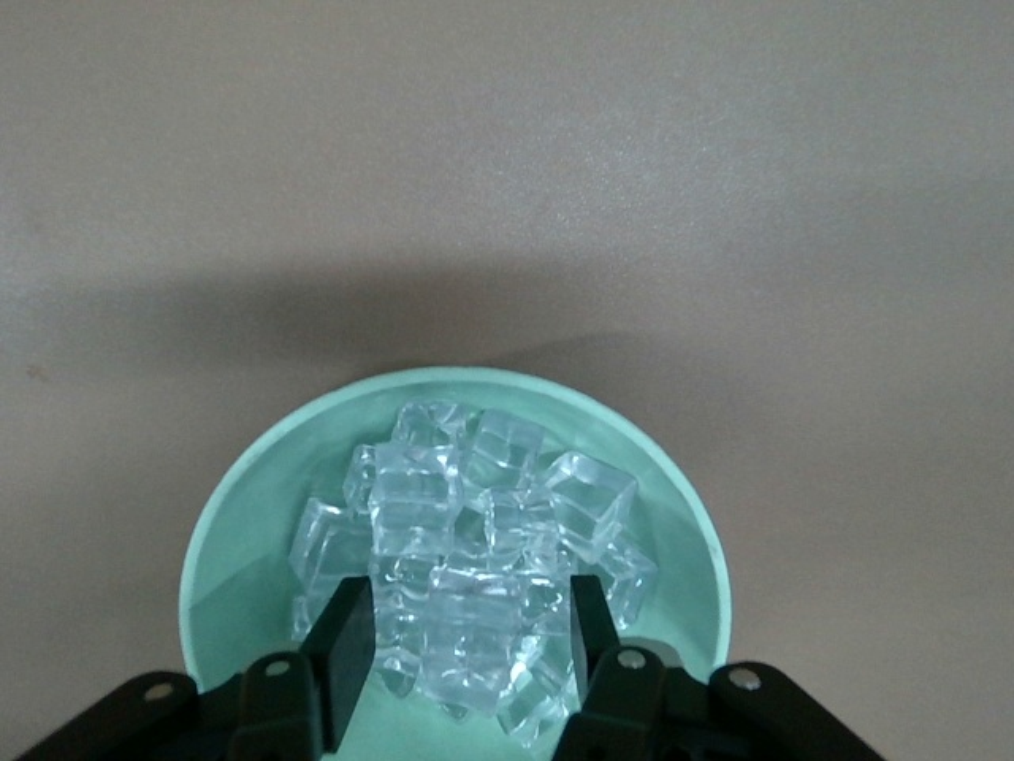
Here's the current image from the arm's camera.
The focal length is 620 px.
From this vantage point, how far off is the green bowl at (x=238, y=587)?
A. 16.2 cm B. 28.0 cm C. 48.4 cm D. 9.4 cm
A
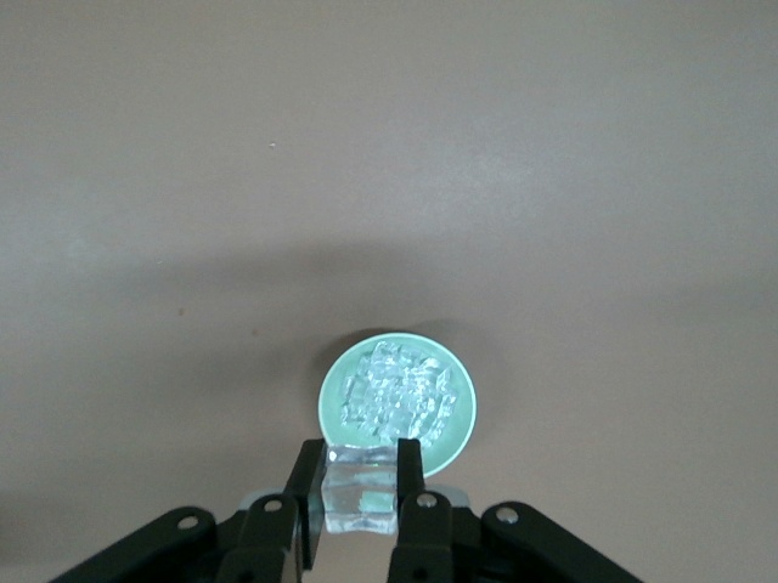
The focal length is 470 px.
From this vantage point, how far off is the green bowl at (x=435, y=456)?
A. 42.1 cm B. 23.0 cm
A
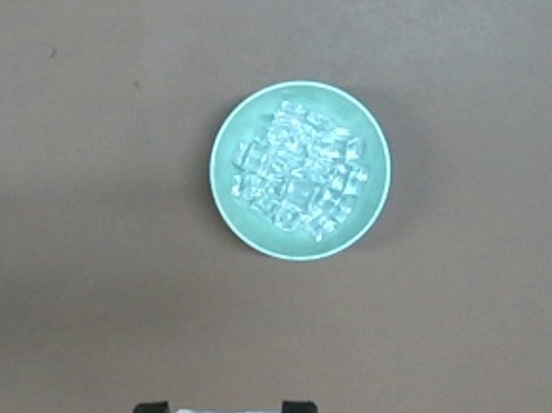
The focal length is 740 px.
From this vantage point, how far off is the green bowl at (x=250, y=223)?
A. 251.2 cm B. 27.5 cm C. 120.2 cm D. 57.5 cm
D
